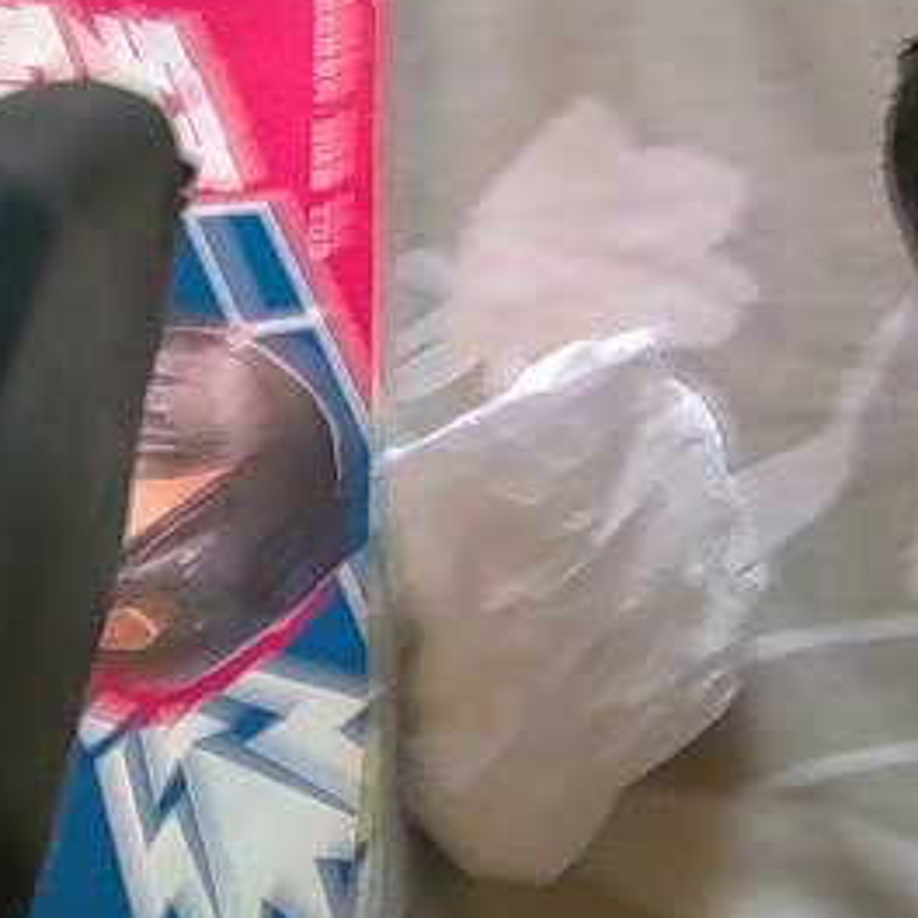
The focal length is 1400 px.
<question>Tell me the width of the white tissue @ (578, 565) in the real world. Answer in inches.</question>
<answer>Around 1.7 in</answer>
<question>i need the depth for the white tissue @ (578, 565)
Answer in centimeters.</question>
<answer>Around 16.9 cm</answer>
